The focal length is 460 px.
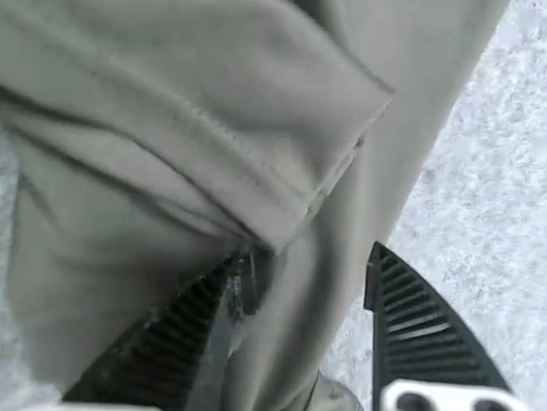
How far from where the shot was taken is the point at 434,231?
208 millimetres

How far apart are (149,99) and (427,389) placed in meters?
0.087

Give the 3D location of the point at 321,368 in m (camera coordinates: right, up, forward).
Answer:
(0.023, -0.076, 0.216)

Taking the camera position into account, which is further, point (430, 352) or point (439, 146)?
point (439, 146)

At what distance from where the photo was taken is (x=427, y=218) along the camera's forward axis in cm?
20.3

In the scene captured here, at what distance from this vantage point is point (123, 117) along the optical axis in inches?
4.43

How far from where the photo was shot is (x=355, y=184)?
153 mm

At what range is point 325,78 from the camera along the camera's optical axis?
125mm

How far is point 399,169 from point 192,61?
91 mm

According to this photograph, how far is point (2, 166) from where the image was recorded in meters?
0.134

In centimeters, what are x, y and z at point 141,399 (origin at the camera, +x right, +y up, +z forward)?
(-2.3, -3.3, 8.1)

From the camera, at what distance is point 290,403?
18.1cm

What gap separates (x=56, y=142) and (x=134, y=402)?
0.217 ft

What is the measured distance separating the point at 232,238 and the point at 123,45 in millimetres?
60

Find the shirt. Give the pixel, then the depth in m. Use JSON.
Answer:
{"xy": [222, 134], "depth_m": 0.121}

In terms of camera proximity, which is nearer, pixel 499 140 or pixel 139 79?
pixel 139 79

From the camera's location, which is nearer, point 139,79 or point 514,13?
point 139,79

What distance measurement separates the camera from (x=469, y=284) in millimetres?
231
